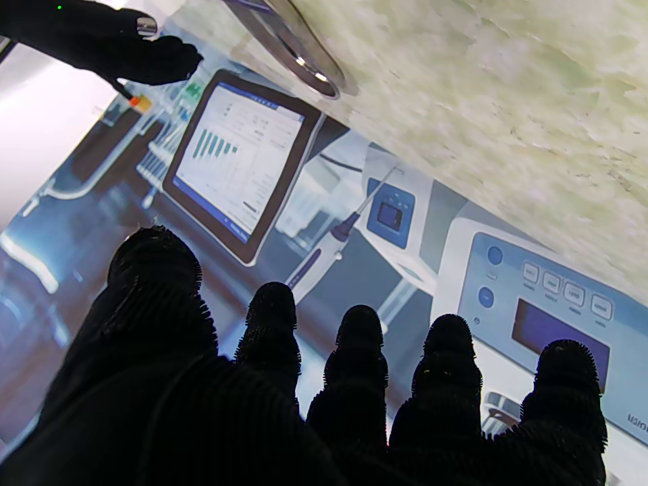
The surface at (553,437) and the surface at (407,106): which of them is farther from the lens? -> The surface at (407,106).
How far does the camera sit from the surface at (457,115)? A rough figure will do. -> Around 32 cm.
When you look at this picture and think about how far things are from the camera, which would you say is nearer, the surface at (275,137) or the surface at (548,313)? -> The surface at (548,313).
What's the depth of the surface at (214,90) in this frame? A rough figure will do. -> Around 95 cm.
